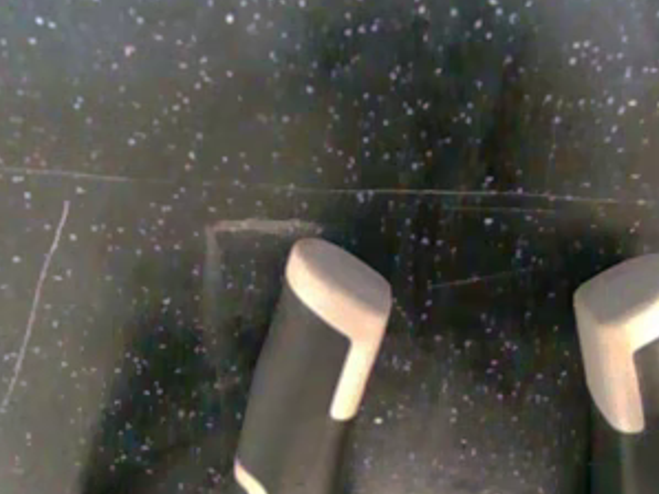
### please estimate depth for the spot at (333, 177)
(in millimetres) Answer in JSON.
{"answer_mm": 88}

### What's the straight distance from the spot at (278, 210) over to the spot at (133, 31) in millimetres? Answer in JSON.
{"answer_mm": 26}

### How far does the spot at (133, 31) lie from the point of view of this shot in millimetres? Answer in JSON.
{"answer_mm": 87}

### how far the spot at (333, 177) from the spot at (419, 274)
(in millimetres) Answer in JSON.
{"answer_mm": 16}

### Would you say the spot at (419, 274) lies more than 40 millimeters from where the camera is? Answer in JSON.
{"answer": true}

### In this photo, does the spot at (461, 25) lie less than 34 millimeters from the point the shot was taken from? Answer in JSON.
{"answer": false}

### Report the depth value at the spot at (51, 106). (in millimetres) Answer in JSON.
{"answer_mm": 90}

